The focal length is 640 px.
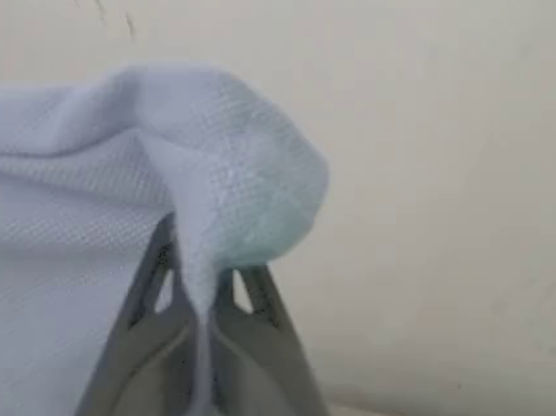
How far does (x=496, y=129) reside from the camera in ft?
1.14

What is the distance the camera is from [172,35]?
333 millimetres

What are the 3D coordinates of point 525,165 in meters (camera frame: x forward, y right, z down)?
(0.363, 0.134, -0.024)

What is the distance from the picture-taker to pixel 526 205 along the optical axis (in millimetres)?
384

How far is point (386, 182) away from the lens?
38.6cm

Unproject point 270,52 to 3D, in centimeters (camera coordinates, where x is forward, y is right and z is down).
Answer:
(33.2, -0.4, -8.2)

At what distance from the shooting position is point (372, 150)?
0.37 m

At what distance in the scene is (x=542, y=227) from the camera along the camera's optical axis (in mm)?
394

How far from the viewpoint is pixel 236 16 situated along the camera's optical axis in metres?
0.32

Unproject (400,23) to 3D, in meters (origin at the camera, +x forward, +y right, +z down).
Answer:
(0.311, 0.059, -0.090)

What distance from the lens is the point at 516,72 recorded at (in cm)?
32.2

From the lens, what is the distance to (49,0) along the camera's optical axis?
0.33 m
